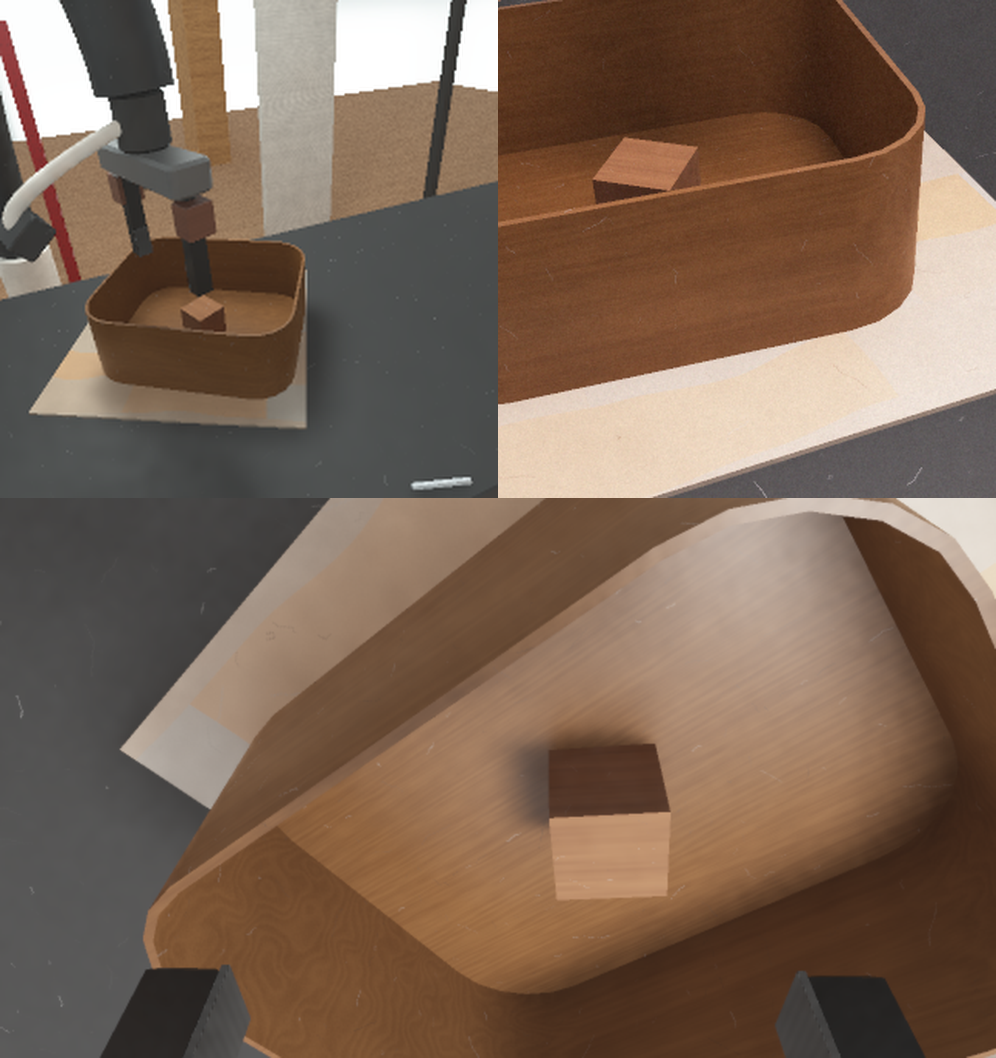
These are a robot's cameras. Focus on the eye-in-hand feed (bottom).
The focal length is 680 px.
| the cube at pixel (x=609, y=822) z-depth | 22.2 cm. |
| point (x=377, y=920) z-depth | 30.8 cm. |
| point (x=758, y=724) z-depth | 24.2 cm. |
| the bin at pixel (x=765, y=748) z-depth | 24.7 cm. |
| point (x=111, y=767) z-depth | 27.9 cm. |
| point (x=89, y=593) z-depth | 23.2 cm. |
